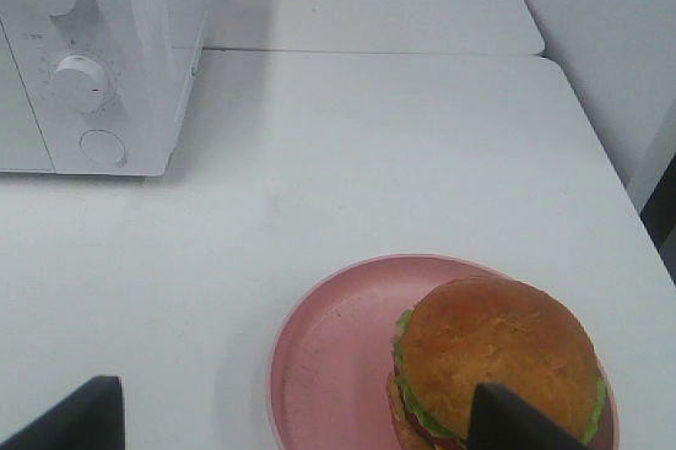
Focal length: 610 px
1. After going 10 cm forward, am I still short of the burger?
Yes.
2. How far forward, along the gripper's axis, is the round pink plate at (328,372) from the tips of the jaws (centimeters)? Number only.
24.7
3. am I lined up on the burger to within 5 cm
No.
